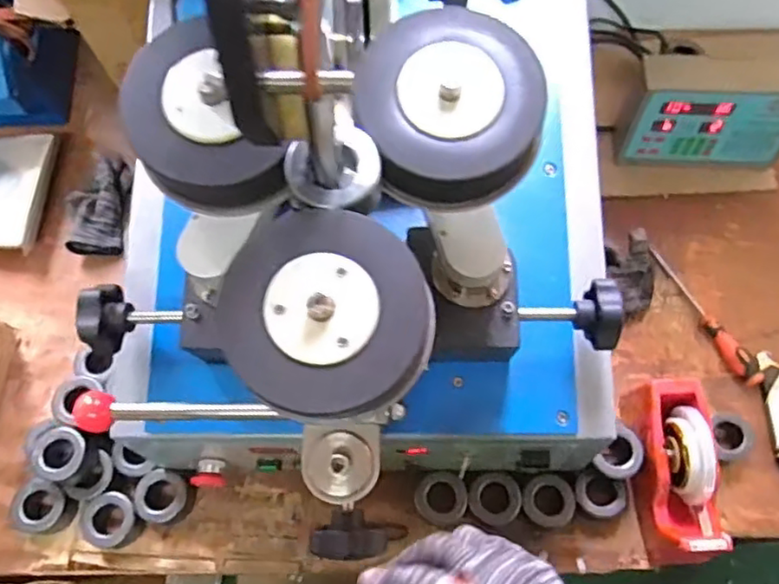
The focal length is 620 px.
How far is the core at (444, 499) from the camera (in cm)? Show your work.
Endpoints: (440, 471), (440, 527)
True size ~ 6.5 cm
Size in pixels = 527 - 471 = 56 px
Distance = focal length * true size / size in pixels = 620 * 6.5 / 56 = 72.0 cm
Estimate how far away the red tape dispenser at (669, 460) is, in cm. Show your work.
Endpoints: (660, 378), (691, 564)
True size ~ 21.5 cm
Size in pixels = sqrt((691 - 660)**2 + (564 - 378)**2) = 189 px
Distance = focal length * true size / size in pixels = 620 * 21.5 / 189 = 70.5 cm
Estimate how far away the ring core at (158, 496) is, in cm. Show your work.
Endpoints: (160, 468), (160, 525)
True size ~ 6.8 cm
Size in pixels = 525 - 468 = 57 px
Distance = focal length * true size / size in pixels = 620 * 6.8 / 57 = 74.0 cm
